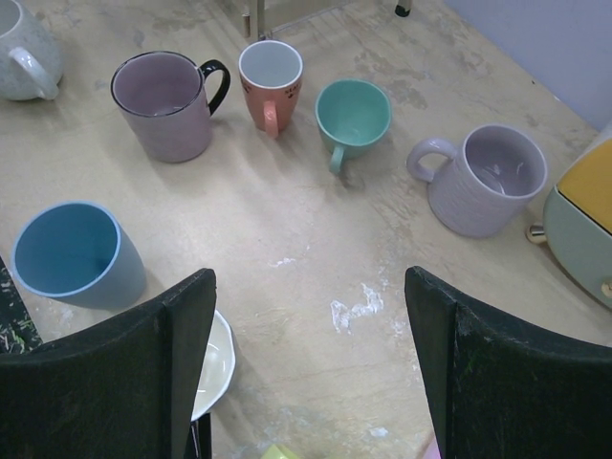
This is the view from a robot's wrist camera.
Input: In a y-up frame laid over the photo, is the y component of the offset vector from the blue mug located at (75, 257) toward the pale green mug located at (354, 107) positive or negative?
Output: positive
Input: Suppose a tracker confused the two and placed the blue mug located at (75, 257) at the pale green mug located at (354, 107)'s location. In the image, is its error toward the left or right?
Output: right
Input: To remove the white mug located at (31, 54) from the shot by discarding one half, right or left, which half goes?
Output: left
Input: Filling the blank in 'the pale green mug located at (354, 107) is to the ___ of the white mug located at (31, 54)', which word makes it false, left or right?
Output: left
